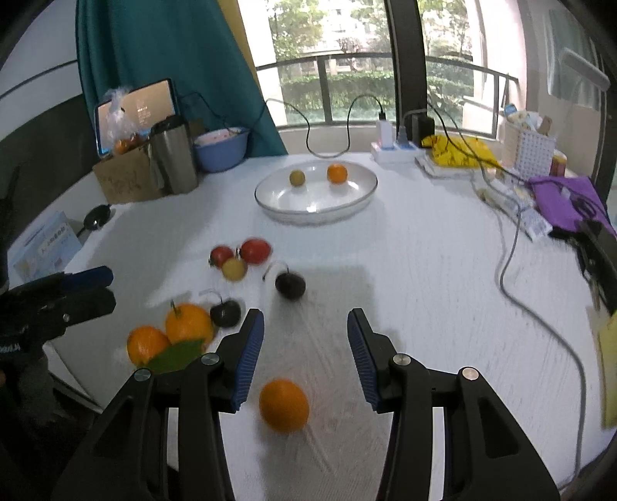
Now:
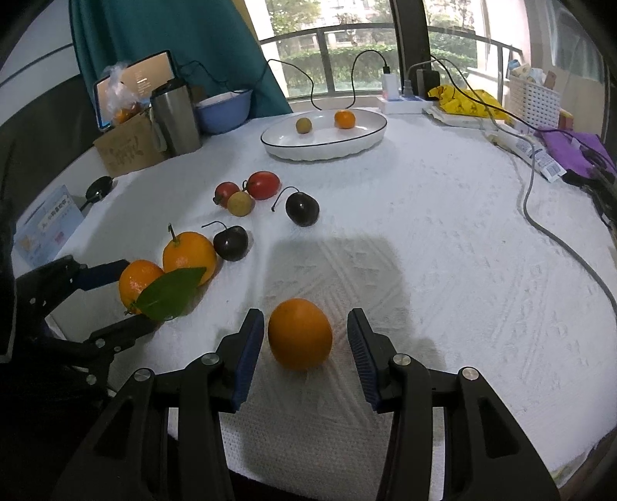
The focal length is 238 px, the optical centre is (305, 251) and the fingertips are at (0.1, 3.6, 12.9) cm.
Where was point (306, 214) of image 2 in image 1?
[293, 292]
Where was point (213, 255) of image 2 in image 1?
[210, 324]
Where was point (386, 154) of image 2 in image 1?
[375, 216]
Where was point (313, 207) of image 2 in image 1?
[300, 286]
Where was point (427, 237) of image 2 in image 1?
[402, 316]
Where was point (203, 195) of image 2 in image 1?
[197, 243]
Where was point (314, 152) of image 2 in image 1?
[305, 218]
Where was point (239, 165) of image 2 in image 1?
[235, 215]
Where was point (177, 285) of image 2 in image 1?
[181, 355]
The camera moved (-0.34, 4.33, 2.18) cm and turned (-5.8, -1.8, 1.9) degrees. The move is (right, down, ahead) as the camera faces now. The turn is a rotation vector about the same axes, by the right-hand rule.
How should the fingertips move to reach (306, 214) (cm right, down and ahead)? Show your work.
Same point in image 1: (293, 292)
Lens distortion: small
Corrected for the turn = (293, 292) rotated by (5.8, 1.8, -1.9) degrees = (302, 268)
Parallax in y = 268 − 214 = 54 px
Pixels from centre = 268 − 251 = 17 px
Depth = (focal length × move down − pixels from centre × move ahead) ÷ parallax = (238 × 4.33 − 17 × 2.18) ÷ 54 = (1030.54 − 37.06) ÷ 54 = 993.48 ÷ 54 = 18.4 cm
Right of the camera = (x − centre x) × depth ÷ focal length = (306 − 305) × 18.4 ÷ 238 = 0.1 cm
Down from the camera = (y − centre y) × depth ÷ focal length = (214 − 251) × 18.4 ÷ 238 = -2.9 cm
Offset = (right, down, depth) − fingertips = (0.1, -2.9, 18.4) − (0.1, 3.6, 12.9) = (0.0, -6.5, 5.5) cm
Between the fingers? no
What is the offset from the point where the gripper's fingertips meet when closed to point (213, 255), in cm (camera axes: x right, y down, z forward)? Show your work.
Same point in image 1: (210, 324)
Lens distortion: too large to triangulate
Depth by eye ≈ 16.4 cm
Right of the camera ≈ -6.7 cm
Down from the camera ≈ 0.3 cm
Offset = (right, down, depth) − fingertips = (-6.7, 0.3, 16.4) − (0.1, 3.6, 12.9) = (-6.8, -3.3, 3.5) cm
Between the fingers? no
